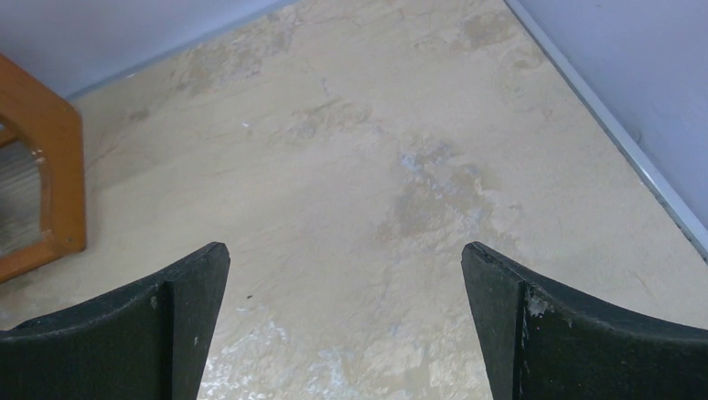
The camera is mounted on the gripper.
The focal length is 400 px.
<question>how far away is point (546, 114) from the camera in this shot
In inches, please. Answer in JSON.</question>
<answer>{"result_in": 13.3}</answer>
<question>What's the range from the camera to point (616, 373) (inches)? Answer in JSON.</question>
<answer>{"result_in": 2.5}</answer>
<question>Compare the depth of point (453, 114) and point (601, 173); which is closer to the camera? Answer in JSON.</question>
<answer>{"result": "point (601, 173)"}</answer>
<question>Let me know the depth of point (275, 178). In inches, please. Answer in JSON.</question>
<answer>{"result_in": 14.4}</answer>
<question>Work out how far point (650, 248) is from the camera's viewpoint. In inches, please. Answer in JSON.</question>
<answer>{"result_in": 11.0}</answer>
